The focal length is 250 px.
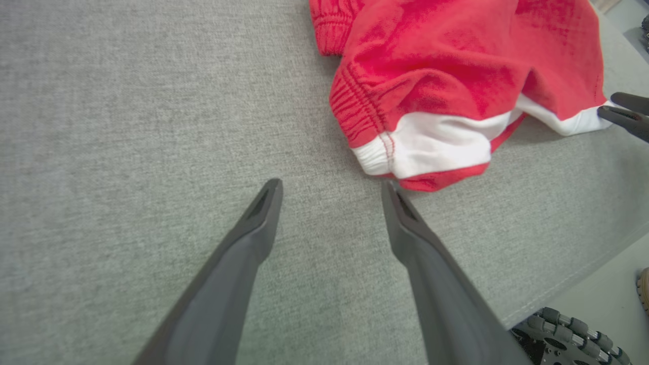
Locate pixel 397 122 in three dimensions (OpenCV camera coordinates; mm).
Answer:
(32, -22, 106)

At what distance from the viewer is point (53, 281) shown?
8.2 cm

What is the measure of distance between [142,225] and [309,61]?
11.4 centimetres

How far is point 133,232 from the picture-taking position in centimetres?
9.3

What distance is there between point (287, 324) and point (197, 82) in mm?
117

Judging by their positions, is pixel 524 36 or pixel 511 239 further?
pixel 524 36

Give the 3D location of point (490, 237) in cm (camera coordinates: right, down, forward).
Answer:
(9.5, 3.7, 14.0)

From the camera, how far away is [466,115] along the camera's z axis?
10.2 centimetres

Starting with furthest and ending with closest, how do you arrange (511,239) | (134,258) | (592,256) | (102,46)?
(592,256), (511,239), (102,46), (134,258)

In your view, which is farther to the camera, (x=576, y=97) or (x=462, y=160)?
(x=576, y=97)

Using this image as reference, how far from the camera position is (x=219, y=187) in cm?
10.6

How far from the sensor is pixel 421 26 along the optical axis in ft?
0.35

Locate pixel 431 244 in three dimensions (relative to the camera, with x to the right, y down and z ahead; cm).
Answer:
(3.2, 2.1, 7.2)

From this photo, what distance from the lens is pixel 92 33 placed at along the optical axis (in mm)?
113

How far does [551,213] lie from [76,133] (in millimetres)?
265

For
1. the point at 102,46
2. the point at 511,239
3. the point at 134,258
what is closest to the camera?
the point at 134,258

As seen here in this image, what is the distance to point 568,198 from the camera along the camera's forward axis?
0.17 metres

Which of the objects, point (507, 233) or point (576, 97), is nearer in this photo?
point (507, 233)

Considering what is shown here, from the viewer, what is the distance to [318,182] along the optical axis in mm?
119

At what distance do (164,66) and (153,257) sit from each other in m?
0.09

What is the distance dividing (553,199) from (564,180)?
0.073ft

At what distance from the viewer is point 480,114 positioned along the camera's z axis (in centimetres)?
10.4

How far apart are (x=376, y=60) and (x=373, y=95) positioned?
1.8 cm
